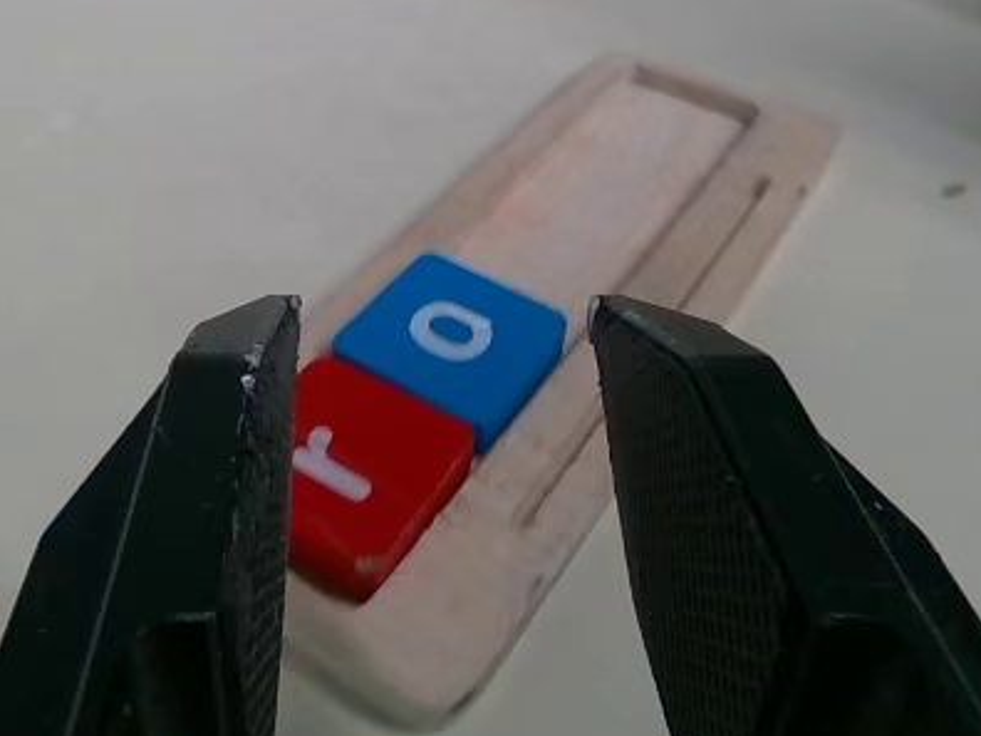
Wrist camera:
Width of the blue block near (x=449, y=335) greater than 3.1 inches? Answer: No
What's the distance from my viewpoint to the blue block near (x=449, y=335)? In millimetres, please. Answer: 170 millimetres
